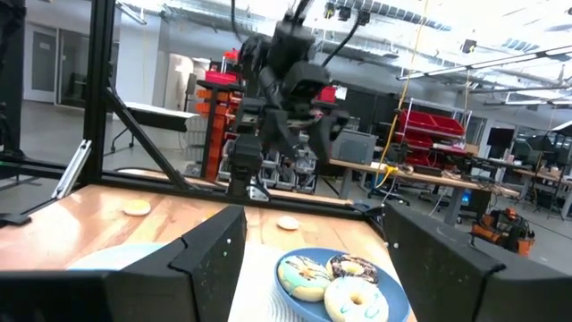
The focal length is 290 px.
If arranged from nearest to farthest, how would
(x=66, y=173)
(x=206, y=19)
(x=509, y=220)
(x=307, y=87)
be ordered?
1. (x=307, y=87)
2. (x=66, y=173)
3. (x=509, y=220)
4. (x=206, y=19)

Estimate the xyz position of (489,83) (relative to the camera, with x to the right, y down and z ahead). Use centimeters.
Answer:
(345.1, -134.7, 487.0)

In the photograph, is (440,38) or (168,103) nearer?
(440,38)

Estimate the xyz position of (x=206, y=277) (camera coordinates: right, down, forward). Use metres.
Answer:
(-0.018, 0.026, 0.066)

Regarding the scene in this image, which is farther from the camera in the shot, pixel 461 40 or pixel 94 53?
pixel 461 40

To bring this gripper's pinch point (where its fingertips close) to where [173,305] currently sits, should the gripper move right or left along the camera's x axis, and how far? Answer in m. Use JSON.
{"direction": "left", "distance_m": 0.031}

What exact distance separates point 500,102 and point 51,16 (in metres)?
6.984

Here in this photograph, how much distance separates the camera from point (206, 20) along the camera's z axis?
4.756 metres

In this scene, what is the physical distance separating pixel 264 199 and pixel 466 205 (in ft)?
10.456

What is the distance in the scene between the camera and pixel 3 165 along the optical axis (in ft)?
2.269

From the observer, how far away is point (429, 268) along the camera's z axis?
77 mm

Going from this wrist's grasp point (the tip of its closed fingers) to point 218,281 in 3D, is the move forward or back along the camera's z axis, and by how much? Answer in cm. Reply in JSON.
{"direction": "back", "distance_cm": 3.6}

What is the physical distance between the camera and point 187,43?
483.9cm

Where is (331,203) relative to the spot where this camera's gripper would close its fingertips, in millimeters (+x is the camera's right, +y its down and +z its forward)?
(121, 103, 750)

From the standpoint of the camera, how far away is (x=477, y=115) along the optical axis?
489.6cm

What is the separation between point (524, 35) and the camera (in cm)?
400.2

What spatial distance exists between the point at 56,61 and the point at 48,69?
151 millimetres

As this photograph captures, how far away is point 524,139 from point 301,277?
4.794 meters

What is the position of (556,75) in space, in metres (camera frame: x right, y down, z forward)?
(4.319, -1.396, 4.585)

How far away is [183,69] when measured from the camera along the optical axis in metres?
4.902

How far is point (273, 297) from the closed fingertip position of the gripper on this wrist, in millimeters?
347

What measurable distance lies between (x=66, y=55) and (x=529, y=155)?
253.70 inches

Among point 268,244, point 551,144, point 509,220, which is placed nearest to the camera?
point 268,244

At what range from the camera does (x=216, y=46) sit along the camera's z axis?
4894 millimetres

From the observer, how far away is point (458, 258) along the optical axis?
0.214 feet

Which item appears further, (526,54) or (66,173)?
(526,54)

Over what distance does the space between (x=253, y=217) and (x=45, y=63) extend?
4734 millimetres
